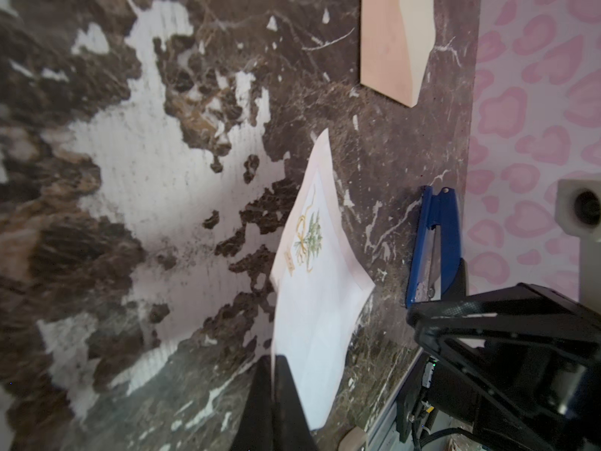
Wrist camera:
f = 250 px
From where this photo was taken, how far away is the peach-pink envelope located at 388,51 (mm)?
231 mm
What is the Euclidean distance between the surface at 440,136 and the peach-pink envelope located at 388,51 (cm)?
20.0 cm
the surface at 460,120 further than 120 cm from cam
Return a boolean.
false
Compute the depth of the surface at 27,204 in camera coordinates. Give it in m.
0.065 m
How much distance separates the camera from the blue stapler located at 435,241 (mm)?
361 mm
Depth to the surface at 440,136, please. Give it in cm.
38.8 cm
